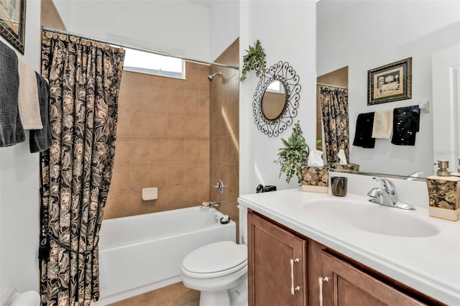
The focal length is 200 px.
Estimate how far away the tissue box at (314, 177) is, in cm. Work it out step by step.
Opposite edges: (301, 179), (328, 179)
Physical span ≈ 15.7 cm
Apparent span = 328 - 301 = 27 px
Distance from the camera = focal length · physical span / apparent span = 200 · 15.7 / 27 = 116.3 cm
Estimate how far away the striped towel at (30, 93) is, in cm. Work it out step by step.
Opposite edges: (20, 56), (29, 130)
Physical span ≈ 33.8 cm
Apparent span = √((29 - 20)² + (130 - 56)²) = 75 px
Distance from the camera = focal length · physical span / apparent span = 200 · 33.8 / 75 = 90.1 cm
